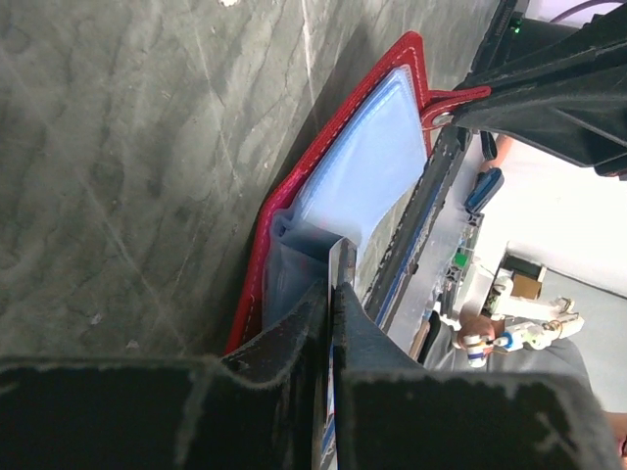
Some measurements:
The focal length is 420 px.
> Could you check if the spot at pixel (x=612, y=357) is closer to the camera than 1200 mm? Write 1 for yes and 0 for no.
0
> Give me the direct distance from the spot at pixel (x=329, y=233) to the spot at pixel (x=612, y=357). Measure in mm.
2606 mm
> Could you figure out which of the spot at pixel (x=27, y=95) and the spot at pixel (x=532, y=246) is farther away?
The spot at pixel (x=532, y=246)
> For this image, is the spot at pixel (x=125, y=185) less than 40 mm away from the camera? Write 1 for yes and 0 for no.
0
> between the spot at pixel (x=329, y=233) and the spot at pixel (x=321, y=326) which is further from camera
The spot at pixel (x=329, y=233)
